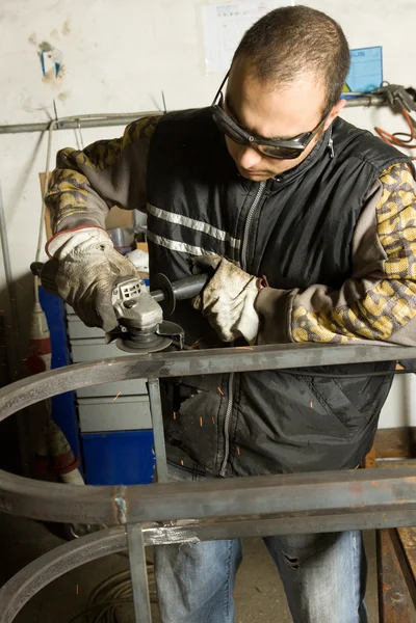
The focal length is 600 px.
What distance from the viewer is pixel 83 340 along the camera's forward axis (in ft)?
7.56

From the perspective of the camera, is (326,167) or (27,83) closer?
(326,167)

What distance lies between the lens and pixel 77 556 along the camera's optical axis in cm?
103

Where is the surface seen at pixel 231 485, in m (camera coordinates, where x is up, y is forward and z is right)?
(-0.20, 0.69, 0.03)

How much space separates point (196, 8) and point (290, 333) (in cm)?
170

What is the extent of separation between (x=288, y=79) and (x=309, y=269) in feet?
1.17

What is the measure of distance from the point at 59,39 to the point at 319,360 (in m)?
1.87

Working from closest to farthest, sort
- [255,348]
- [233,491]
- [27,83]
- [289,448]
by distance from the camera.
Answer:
[233,491] → [255,348] → [289,448] → [27,83]

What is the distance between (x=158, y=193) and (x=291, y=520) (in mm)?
698

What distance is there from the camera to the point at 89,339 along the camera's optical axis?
230cm

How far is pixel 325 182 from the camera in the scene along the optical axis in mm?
1090

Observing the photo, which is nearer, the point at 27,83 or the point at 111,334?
the point at 111,334

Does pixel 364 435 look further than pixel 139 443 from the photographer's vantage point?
No

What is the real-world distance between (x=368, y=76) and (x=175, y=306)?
5.25ft

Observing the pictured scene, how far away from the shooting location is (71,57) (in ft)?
7.65

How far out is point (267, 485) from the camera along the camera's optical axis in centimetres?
68

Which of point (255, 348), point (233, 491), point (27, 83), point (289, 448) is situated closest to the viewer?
point (233, 491)

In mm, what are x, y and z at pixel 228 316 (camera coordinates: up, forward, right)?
(-9, 1130, 38)

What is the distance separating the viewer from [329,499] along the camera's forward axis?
26.6 inches

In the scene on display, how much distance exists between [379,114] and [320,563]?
1780 mm

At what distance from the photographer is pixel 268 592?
2.12 meters

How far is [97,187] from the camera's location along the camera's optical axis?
1.37m

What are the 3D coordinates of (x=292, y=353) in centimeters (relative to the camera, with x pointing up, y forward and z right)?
(-7, 101, 14)
